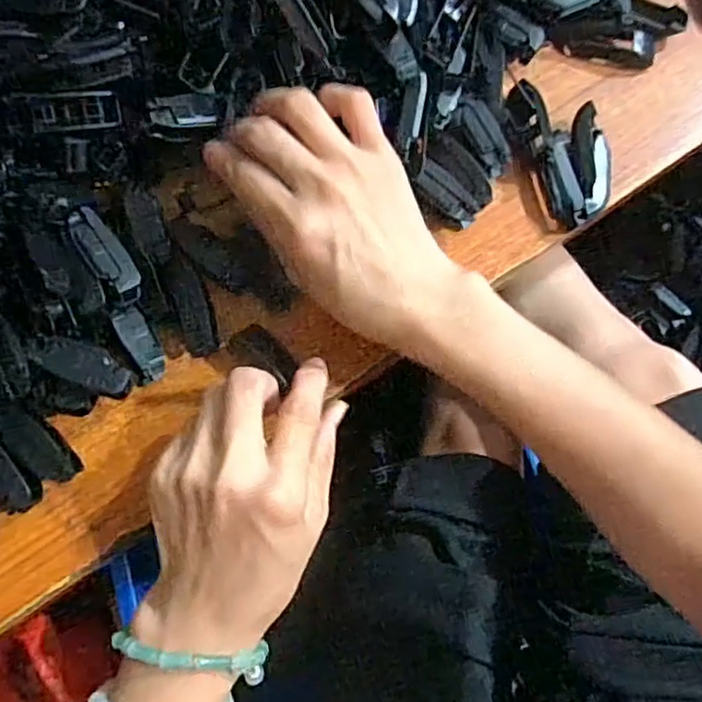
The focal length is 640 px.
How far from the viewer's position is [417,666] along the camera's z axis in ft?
1.501

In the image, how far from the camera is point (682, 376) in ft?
1.379

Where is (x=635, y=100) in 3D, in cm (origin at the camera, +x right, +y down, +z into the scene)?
(16.8, -14.9, 36.9)

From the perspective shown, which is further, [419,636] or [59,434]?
[419,636]

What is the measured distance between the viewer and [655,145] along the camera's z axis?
36.3 cm

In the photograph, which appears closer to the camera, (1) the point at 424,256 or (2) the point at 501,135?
(1) the point at 424,256

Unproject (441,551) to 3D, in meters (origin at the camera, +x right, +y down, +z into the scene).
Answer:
(0.065, 0.142, 0.463)

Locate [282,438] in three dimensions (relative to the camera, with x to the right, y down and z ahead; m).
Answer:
(-0.029, 0.036, 0.276)

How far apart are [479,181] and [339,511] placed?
0.923 feet

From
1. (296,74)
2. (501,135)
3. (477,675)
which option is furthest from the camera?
(477,675)

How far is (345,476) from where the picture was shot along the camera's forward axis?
1.699 ft

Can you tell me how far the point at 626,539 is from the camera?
29.5 centimetres

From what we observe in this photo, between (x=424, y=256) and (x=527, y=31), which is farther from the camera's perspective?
(x=527, y=31)

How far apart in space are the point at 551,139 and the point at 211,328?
211 millimetres

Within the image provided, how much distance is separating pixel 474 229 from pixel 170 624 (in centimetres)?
24.2

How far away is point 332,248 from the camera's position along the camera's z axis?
26.4 cm

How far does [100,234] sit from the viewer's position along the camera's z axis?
1.018 ft

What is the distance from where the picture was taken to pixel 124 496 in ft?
1.043

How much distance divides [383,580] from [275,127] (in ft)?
1.119

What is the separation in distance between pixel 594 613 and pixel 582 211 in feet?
0.823

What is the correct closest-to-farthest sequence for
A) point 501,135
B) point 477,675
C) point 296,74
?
point 296,74, point 501,135, point 477,675

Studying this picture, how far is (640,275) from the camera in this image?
731 mm

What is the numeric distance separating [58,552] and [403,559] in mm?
248
